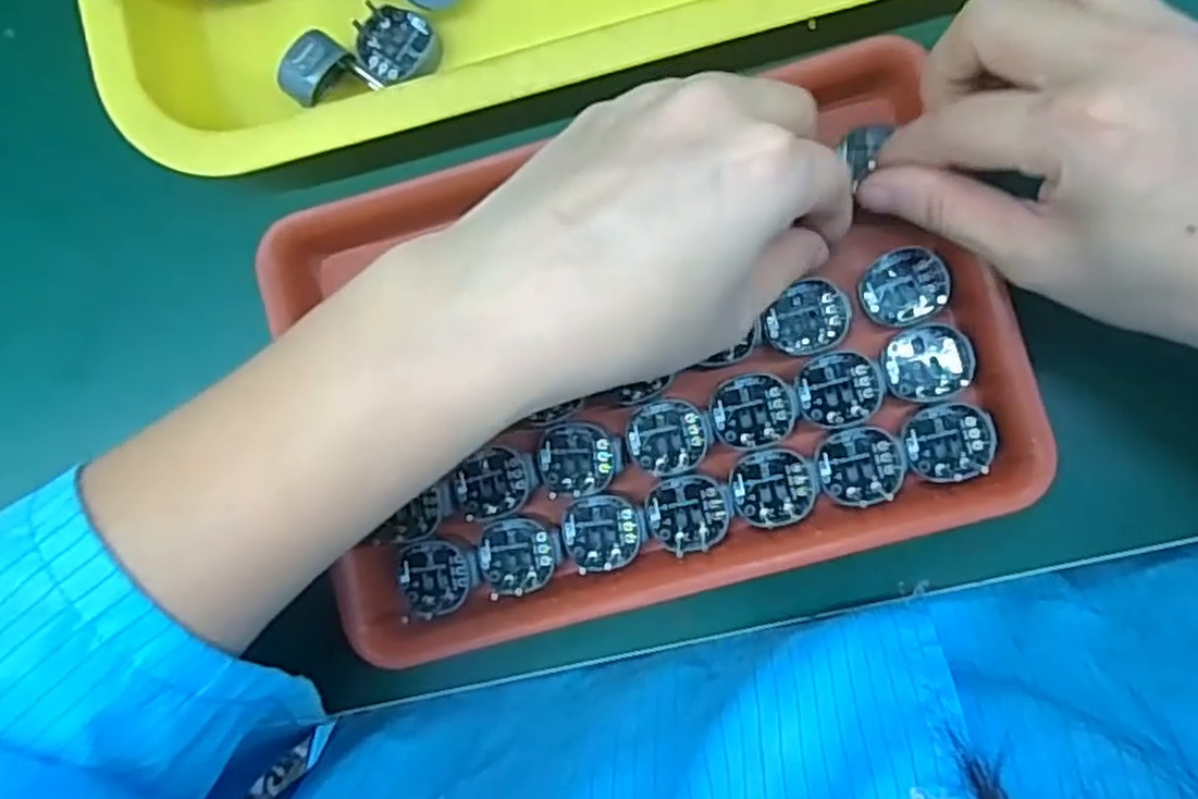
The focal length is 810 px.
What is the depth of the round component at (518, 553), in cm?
27.7
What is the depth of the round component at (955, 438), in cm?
26.5
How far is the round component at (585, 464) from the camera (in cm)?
27.6
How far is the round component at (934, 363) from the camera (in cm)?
26.6
